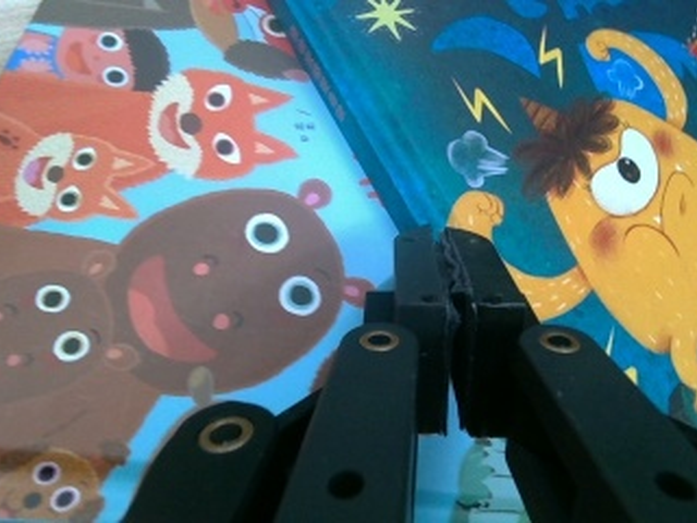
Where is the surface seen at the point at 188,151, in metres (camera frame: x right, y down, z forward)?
(-0.035, -0.025, 0.109)

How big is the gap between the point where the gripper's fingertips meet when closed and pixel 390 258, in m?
0.010

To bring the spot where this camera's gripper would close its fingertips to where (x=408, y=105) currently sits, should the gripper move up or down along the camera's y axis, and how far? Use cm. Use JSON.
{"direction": "up", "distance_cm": 3.9}

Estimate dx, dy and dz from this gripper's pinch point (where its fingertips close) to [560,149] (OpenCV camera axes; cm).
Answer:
(3.6, -3.2, 1.1)

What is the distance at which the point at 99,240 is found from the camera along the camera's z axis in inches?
3.87

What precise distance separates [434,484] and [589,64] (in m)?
0.129

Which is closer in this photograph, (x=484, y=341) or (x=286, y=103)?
(x=484, y=341)

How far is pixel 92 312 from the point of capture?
0.307ft

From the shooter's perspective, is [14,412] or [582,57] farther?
[582,57]

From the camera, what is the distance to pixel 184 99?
11.3 centimetres

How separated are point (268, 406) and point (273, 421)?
1.46 inches

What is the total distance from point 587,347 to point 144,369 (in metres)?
0.078

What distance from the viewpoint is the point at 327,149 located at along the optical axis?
11.8 cm

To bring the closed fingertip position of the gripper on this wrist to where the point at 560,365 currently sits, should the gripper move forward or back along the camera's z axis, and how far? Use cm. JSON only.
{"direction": "back", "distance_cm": 4.9}

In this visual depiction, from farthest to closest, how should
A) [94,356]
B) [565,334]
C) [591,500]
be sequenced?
[94,356] → [565,334] → [591,500]

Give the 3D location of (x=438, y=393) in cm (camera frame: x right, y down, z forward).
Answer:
(1.5, 2.2, 7.6)

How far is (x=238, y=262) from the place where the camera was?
0.103 metres

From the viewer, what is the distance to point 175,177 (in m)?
0.106

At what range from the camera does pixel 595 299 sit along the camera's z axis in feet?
0.344

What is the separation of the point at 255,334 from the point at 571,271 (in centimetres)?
7.2

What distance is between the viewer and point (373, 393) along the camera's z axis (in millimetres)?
59

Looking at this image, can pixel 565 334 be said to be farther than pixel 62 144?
No

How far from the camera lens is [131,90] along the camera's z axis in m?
0.111

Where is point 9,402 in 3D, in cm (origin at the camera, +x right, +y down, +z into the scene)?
(-5.8, 2.4, 8.6)

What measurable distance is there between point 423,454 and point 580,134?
0.311ft

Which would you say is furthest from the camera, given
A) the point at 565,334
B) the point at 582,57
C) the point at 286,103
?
the point at 582,57

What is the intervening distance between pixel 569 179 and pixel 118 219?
0.348ft
